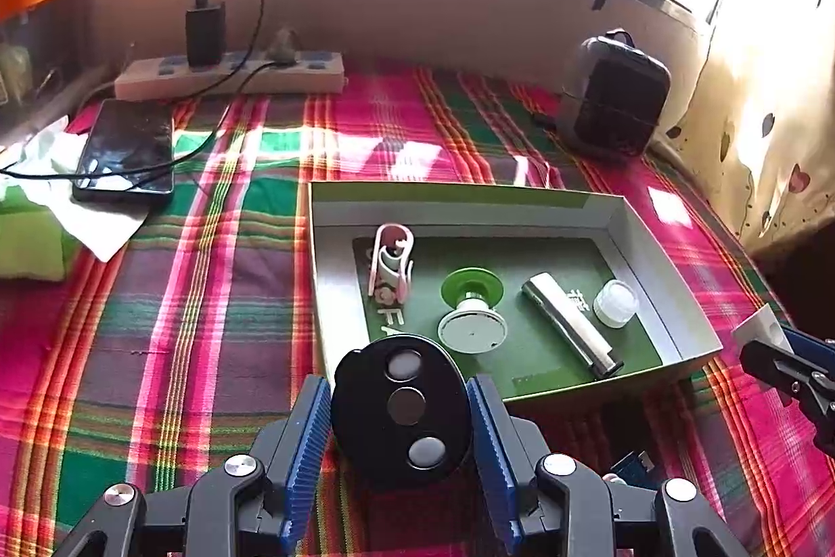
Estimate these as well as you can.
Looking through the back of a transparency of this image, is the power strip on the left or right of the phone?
Left.
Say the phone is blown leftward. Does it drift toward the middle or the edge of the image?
The edge.
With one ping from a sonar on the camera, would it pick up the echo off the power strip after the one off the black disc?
Yes.
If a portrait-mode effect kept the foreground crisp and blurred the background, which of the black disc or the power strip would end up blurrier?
The power strip.
